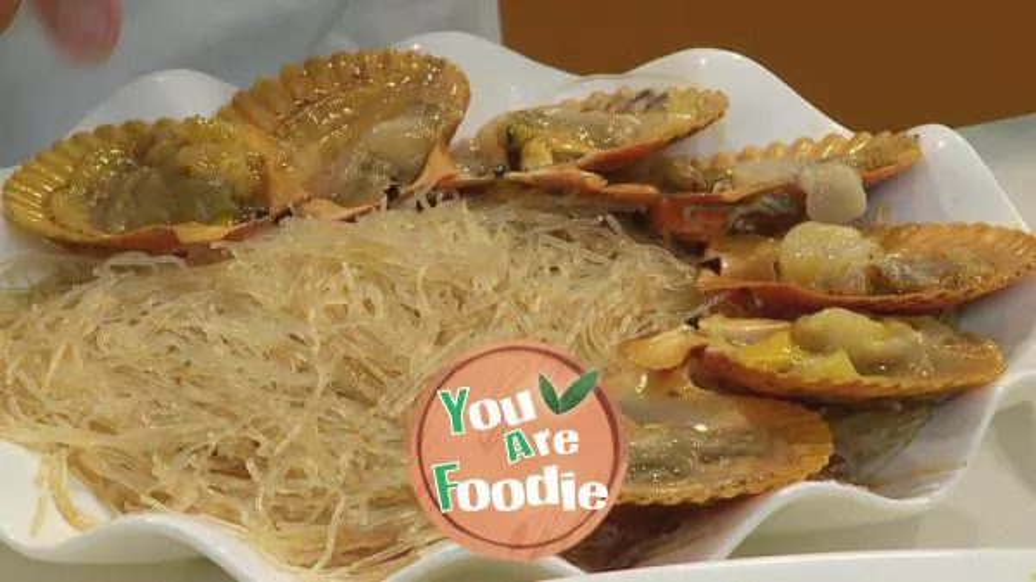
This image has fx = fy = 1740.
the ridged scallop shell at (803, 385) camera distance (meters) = 0.353
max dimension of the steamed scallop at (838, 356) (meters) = 0.079
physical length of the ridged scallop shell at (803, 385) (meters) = 0.060
